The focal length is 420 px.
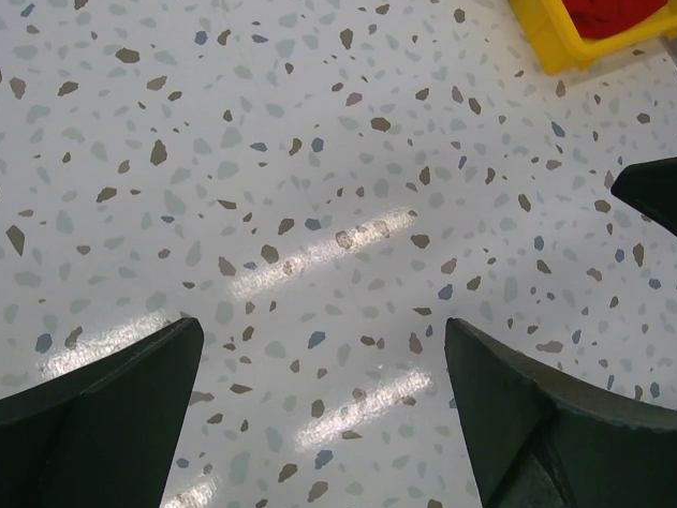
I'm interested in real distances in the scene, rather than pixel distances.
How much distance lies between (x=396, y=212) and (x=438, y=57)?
18.9 cm

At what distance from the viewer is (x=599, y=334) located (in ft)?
1.41

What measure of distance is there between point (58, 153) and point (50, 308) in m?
0.14

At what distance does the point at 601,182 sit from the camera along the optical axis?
0.47 metres

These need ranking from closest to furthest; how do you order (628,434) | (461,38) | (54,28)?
1. (628,434)
2. (54,28)
3. (461,38)

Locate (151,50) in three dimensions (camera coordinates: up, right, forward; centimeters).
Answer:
(19.6, -18.0, 40.3)

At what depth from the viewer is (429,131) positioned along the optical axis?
440 mm

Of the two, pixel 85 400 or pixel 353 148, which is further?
pixel 353 148

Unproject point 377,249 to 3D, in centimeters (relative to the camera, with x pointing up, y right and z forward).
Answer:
(0.5, 3.8, 40.5)

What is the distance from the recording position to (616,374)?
42.5cm

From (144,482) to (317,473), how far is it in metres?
0.29

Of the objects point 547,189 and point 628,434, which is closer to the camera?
point 628,434

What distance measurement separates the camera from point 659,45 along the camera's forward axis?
52.2 centimetres

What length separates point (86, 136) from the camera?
37.7 cm

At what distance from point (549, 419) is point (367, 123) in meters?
0.39

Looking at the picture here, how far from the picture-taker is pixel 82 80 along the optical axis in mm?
386

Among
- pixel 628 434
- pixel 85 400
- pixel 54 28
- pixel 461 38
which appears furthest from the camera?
pixel 461 38

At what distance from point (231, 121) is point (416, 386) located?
1.006 ft

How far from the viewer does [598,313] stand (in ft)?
1.43

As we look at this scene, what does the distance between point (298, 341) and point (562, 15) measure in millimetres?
419

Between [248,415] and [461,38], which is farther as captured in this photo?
[461,38]

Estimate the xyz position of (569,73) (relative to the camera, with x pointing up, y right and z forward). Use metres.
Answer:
(0.214, 0.274, 0.488)

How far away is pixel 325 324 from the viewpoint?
0.38m
